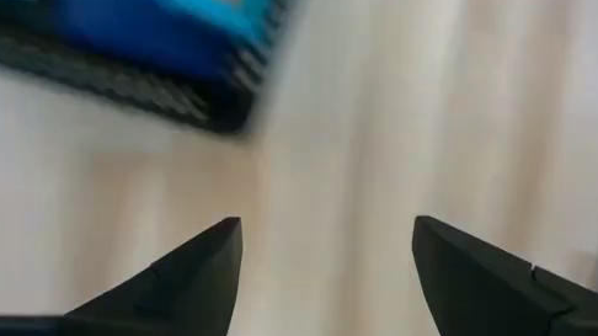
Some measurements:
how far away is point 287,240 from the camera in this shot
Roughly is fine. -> 20 cm
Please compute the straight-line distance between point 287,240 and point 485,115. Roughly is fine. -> 13 cm
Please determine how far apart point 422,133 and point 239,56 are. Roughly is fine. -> 11 cm
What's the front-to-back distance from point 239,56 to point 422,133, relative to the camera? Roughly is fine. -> 5 cm
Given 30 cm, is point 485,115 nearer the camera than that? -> Yes
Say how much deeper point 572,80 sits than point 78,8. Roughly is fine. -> 9 cm
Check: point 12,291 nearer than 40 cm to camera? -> Yes
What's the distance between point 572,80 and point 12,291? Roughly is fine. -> 31 cm
